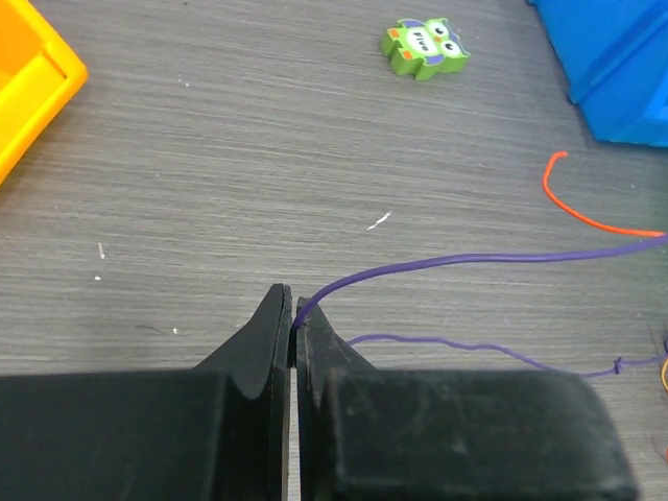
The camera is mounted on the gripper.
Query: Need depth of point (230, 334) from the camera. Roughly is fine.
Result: That's 267 mm.
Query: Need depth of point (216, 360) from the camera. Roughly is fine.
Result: That's 89 mm.
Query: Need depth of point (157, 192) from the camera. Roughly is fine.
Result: That's 290 mm.
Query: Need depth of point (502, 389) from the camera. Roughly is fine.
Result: That's 35 mm.
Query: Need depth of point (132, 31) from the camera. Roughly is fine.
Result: That's 337 mm.
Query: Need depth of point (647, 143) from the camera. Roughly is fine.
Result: That's 416 mm.
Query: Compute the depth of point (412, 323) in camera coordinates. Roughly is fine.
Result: It's 305 mm away.
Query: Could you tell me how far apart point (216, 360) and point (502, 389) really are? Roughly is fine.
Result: approx 67 mm
